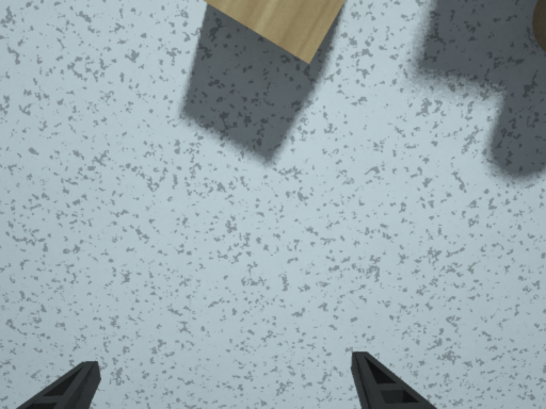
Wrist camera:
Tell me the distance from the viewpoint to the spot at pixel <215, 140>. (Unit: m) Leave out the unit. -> 0.216
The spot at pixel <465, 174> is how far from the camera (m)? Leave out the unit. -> 0.221
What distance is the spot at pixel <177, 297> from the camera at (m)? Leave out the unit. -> 0.244
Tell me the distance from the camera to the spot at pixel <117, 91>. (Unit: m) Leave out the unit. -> 0.208
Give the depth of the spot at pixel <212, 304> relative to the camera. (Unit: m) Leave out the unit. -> 0.245
